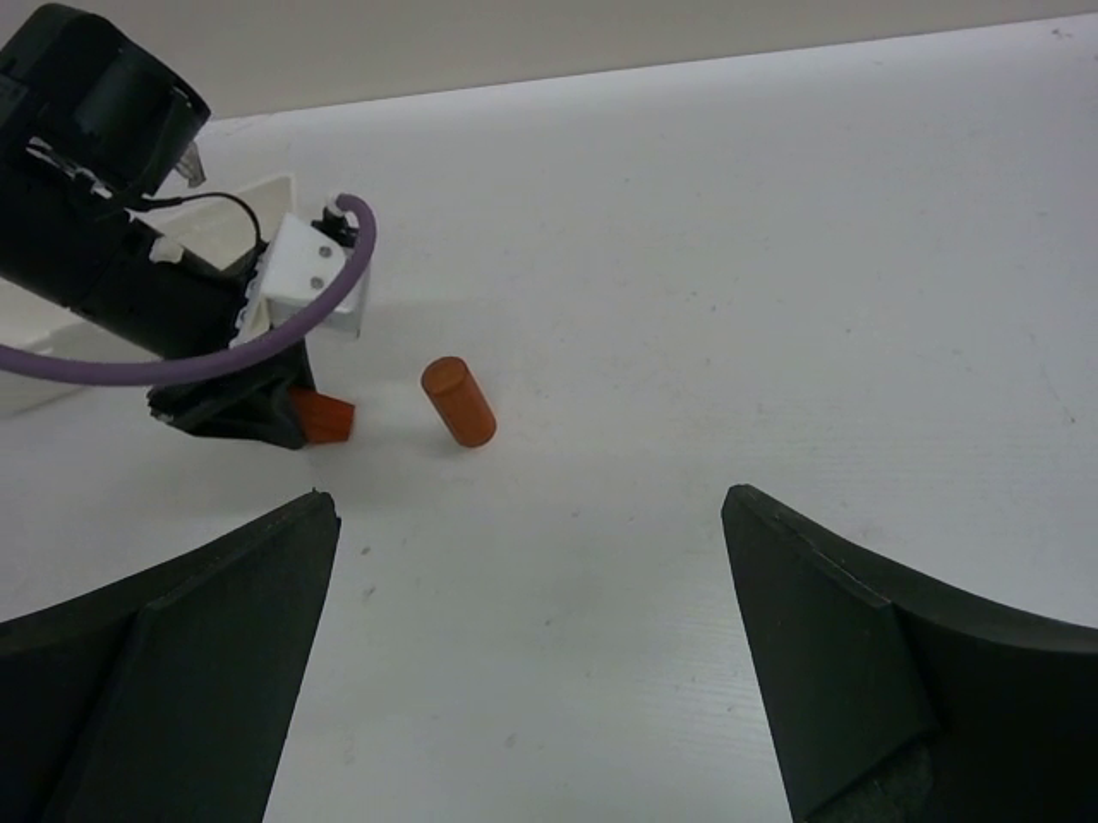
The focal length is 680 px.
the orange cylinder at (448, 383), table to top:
5.9 centimetres
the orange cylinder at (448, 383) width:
2.8 centimetres
